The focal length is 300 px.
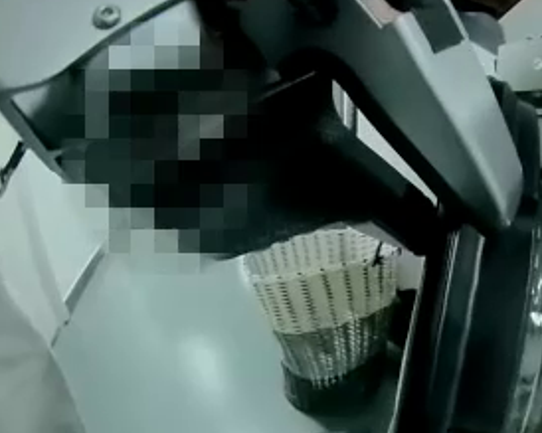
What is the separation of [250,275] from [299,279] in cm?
12.3

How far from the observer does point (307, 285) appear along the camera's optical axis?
0.620 metres

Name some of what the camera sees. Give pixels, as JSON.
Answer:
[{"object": "door", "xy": [535, 335]}]

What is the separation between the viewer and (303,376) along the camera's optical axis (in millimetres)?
694

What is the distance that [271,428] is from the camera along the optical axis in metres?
0.712

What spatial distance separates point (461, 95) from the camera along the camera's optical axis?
8.5 cm

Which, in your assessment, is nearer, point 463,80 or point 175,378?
point 463,80

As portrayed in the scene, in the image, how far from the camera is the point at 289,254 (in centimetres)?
96.8

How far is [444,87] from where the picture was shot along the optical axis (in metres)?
0.083

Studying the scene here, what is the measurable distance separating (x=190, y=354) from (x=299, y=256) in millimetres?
559

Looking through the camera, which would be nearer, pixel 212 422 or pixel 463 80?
pixel 463 80

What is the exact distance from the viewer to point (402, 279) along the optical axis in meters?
0.813

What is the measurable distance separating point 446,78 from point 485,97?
2.2 centimetres

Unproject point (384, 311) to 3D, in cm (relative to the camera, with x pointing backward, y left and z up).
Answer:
(-68.2, -26.9, -23.3)

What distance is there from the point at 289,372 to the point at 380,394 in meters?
0.274

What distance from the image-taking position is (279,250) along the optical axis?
95.5cm

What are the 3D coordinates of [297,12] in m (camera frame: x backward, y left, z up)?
(-0.092, -0.003, 0.064)
